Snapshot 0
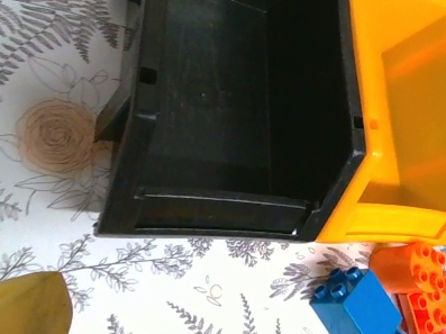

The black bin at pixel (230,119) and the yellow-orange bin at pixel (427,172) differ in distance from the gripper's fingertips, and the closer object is the black bin.
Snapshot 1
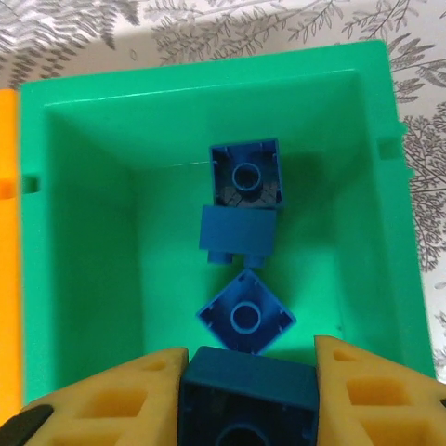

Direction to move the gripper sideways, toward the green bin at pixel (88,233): left.
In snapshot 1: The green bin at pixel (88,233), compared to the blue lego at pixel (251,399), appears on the left side in the image.
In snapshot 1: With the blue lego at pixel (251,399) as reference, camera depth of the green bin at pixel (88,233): farther.
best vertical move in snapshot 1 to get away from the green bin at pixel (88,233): down
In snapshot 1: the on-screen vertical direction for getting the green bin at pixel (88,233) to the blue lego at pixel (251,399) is down
